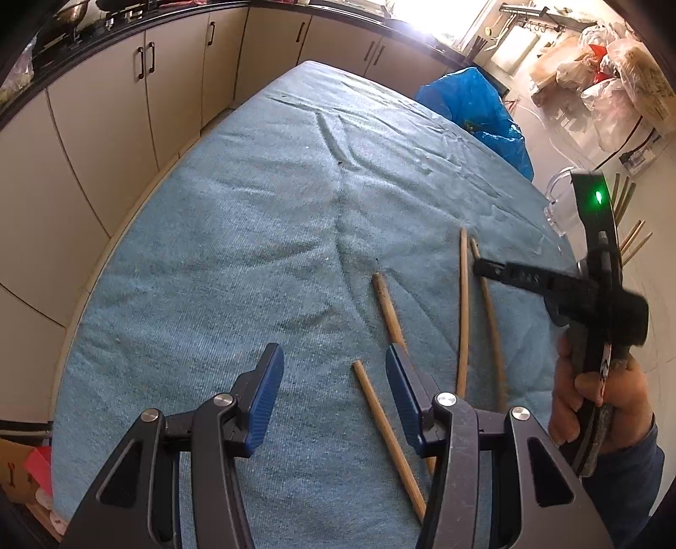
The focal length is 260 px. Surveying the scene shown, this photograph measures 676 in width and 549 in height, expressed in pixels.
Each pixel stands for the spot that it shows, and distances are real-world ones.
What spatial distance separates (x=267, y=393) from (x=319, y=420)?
6.2 cm

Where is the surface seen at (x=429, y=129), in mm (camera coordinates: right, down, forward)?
(162, -263, 369)

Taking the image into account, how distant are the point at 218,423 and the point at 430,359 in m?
0.16

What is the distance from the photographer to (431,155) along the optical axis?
0.32 metres

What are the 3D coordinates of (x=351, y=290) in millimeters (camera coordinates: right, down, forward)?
(12, 5, 184)

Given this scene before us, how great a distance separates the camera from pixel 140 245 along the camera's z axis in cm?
14.1

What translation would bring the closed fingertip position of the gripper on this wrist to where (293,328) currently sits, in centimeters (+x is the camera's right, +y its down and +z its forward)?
(-2.6, -0.6, 2.8)

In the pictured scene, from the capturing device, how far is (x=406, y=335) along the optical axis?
7.21 inches

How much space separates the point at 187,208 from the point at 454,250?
0.25 m

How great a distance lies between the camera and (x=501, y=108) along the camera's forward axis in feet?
1.82

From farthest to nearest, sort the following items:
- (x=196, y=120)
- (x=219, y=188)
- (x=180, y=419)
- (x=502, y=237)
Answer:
1. (x=196, y=120)
2. (x=502, y=237)
3. (x=219, y=188)
4. (x=180, y=419)

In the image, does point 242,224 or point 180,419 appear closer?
point 180,419

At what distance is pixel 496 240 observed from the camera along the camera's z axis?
285mm

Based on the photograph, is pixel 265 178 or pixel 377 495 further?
pixel 265 178

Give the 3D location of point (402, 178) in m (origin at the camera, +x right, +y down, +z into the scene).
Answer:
(0.074, -0.116, 0.265)

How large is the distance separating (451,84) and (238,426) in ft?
2.72

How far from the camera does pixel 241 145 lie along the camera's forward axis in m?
0.21

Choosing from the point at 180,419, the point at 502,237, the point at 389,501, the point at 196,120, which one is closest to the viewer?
the point at 180,419

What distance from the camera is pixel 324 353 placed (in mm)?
158

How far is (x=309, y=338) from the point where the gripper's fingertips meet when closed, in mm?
33

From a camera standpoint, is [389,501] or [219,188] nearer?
[389,501]

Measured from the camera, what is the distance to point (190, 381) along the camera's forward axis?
12.2cm

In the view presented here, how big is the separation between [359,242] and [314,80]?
0.32 metres

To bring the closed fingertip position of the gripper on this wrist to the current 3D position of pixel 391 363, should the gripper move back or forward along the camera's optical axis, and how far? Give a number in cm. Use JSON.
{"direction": "back", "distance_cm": 2.3}

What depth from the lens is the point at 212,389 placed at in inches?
4.91

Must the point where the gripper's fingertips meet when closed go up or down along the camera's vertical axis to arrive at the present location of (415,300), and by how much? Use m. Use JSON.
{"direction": "up", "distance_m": 0.021}

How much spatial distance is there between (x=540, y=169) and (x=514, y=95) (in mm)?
574
